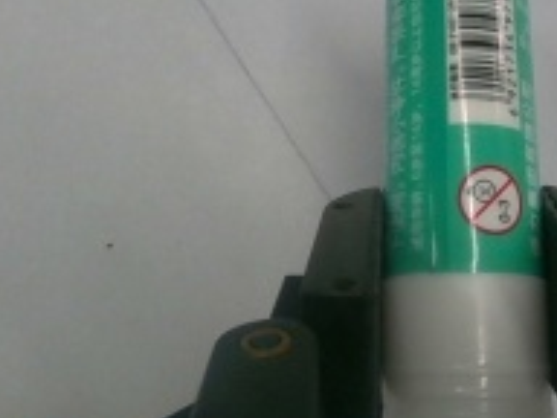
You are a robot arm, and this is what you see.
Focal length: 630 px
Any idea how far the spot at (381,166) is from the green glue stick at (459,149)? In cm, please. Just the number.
8.0

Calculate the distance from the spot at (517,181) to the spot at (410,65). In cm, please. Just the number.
2.1

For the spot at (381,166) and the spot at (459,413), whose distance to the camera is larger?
spot at (381,166)

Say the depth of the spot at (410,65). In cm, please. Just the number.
8.2

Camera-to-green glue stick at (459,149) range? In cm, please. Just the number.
7.6

